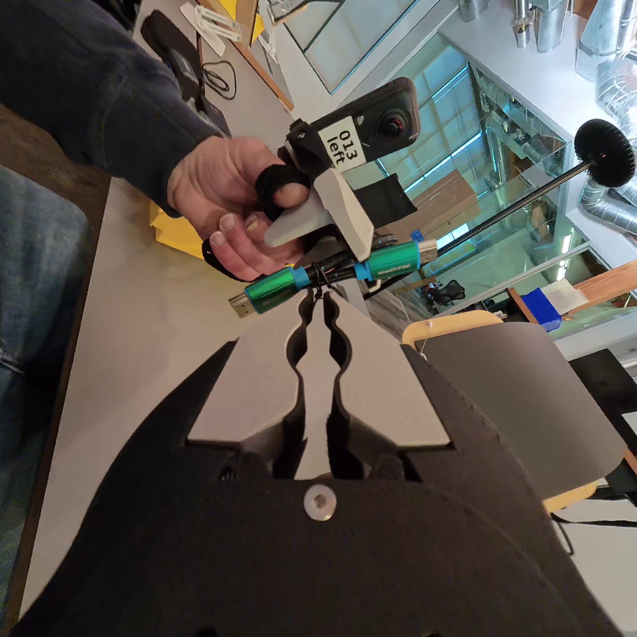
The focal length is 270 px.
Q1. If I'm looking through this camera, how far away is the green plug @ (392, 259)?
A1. 0.138 metres

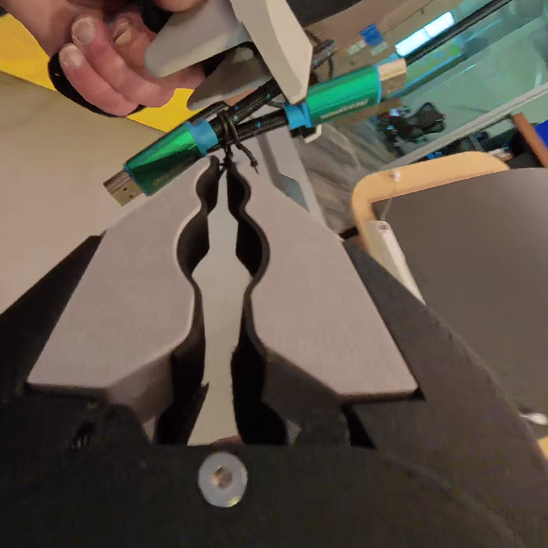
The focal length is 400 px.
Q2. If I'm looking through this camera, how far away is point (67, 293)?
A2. 0.077 metres

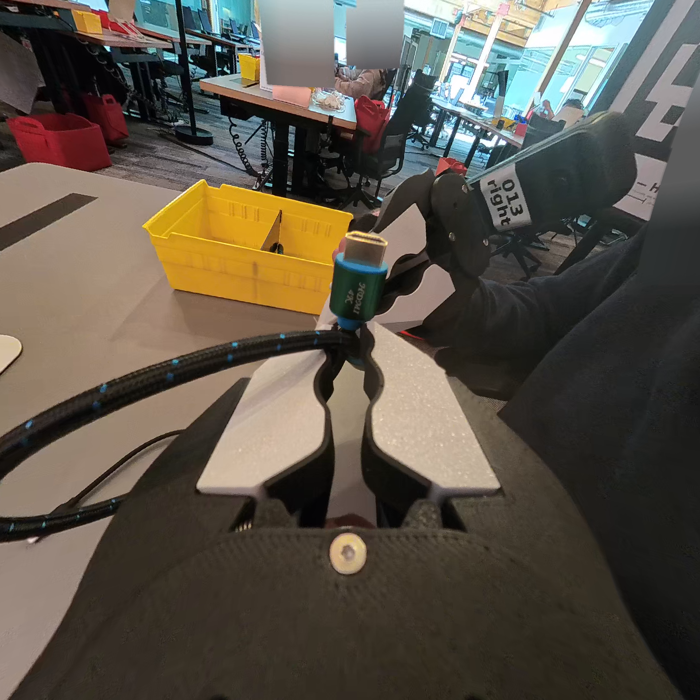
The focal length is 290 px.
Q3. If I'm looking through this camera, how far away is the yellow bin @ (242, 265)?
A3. 0.421 metres

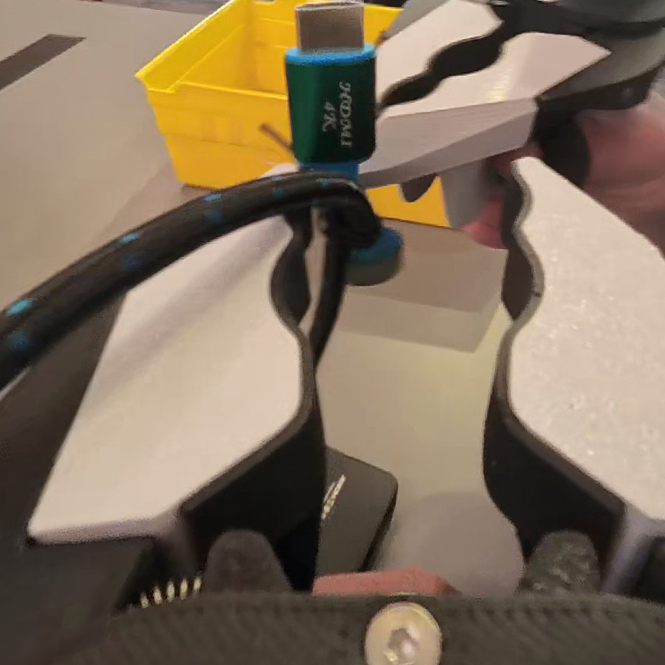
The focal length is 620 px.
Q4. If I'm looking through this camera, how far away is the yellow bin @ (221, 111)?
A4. 0.449 metres

